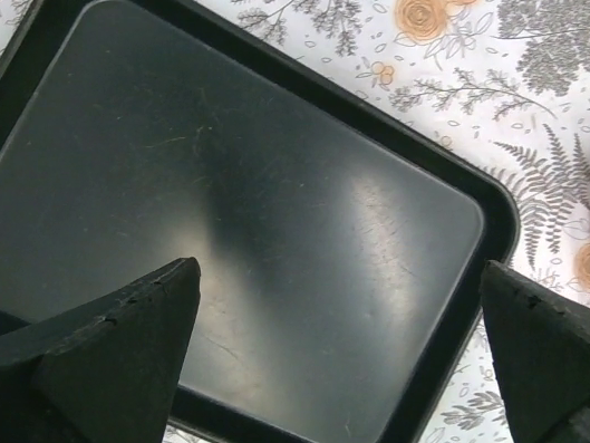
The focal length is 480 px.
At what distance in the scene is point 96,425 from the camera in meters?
0.09

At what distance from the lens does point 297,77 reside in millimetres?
313

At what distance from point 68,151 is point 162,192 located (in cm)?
6.3

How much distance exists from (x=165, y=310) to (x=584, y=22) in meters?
0.38

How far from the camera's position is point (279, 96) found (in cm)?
32.9

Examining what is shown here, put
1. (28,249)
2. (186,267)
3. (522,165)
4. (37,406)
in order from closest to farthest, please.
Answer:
(37,406)
(186,267)
(28,249)
(522,165)

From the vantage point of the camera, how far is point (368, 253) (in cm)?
34.0

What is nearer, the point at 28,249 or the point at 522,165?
the point at 28,249

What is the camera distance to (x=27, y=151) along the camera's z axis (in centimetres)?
31.7

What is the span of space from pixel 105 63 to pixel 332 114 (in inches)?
5.94

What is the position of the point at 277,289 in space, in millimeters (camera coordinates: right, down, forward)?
(-11, 47, 336)

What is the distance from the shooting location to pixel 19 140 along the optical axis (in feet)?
1.04

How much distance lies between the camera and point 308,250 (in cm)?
33.6

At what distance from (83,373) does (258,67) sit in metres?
0.27

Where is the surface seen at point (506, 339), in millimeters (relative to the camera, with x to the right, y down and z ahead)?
(55, 31, 120)

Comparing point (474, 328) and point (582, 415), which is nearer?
point (582, 415)

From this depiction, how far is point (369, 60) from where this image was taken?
1.090 feet

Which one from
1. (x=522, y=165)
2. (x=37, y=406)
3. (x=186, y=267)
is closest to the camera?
(x=37, y=406)

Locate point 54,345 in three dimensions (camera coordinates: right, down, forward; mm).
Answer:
(-40, 21, 86)

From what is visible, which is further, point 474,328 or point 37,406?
point 474,328

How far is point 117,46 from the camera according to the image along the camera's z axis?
0.32 meters

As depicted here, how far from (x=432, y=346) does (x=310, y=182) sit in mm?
150

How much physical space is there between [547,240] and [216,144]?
0.26m
